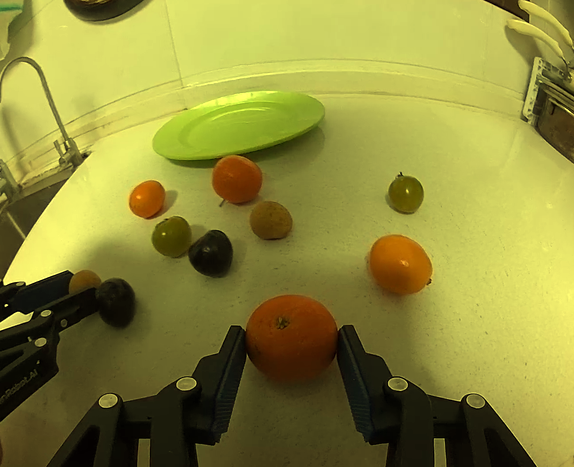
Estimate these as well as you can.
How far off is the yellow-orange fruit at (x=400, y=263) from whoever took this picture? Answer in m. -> 0.133 meters
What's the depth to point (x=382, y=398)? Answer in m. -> 0.064 meters
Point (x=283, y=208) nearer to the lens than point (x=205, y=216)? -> Yes
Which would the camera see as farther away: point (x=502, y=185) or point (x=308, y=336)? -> Point (x=502, y=185)
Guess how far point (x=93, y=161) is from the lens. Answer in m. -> 0.354 meters
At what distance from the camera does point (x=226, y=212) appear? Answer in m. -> 0.212 meters
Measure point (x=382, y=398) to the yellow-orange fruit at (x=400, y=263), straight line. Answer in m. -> 0.082 meters
